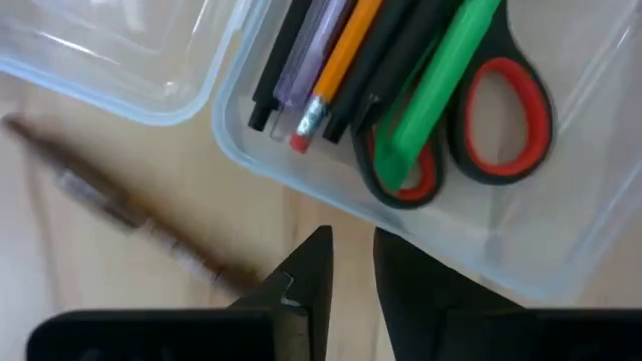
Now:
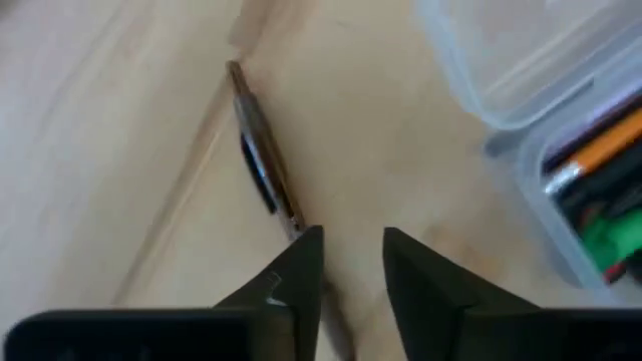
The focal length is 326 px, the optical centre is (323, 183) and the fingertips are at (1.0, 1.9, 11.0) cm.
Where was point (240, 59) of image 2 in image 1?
[19, 113]
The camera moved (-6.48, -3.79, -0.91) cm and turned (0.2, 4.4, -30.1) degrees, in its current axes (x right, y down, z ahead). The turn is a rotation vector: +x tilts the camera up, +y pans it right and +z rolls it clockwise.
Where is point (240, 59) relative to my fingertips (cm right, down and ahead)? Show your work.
Match in image 1: (19, 113)
Lens distortion: small
With the camera's turn undone = (19, 113) rotated by (-0.2, -4.4, 30.1) degrees = (54, -51)
Parallax in x = 54 − 240 = -186 px
Pixels from centre = 54 − 323 = -269 px
Depth = (focal length × move right − pixels from centre × move ahead) / parallax = (326 × (-6.48) − (-269) × (-0.91)) / (-186) = (-2112.48 − 244.79) / (-186) = -2357.27 / (-186) = 12.7 cm
Right of the camera = (x − centre x) × depth / focal length = (240 − 323) × 12.7 / 326 = -3.2 cm
Down from the camera = (y − centre y) × depth / focal length = (59 − 183) × 12.7 / 326 = -4.8 cm
From the fingertips = (right, down, depth) − fingertips = (-3.2, -4.8, 12.7) − (1.0, 1.9, 11.0) = (-4.2, -6.7, 1.7) cm
Would closing now pinch that exact spot? no
